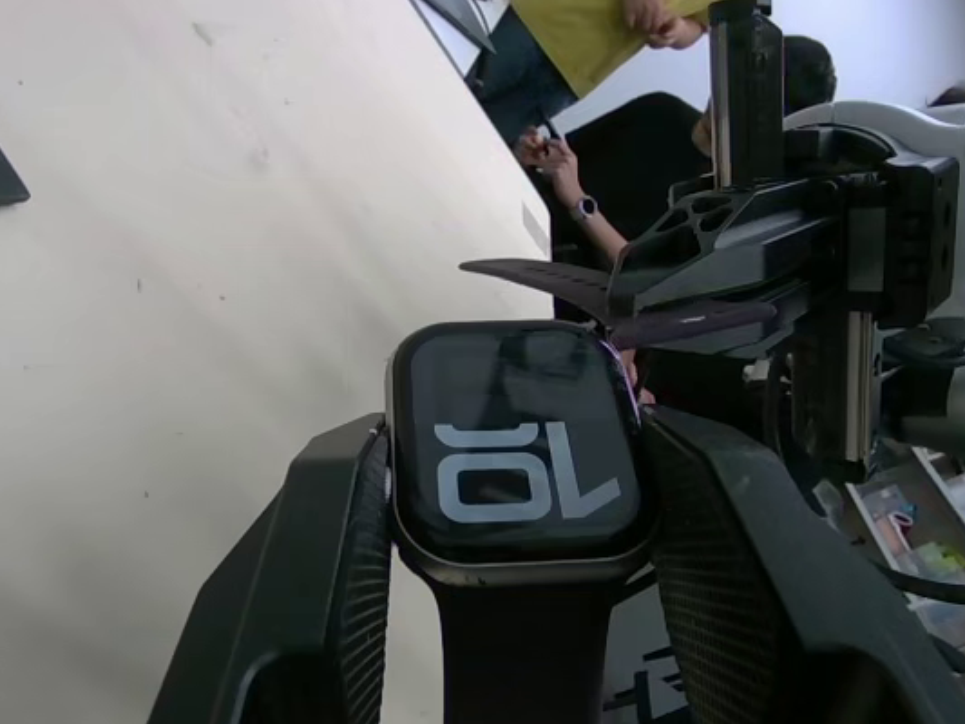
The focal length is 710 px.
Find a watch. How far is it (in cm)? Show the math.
Pixel: (515, 453)
Edge pixels: (407, 565), (646, 556)
Apparent size = sqrt((646 - 407)^2 + (565 - 556)^2) = 239 px
Actual size: about 2.9 cm
Depth = focal length * actual size / apparent size = 710 * 2.9 / 239 = 8.6 cm
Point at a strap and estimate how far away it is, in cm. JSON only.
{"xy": [520, 690], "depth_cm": 8.7}
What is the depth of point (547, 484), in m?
0.090
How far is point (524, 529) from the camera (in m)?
0.085
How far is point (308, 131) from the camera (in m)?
0.298
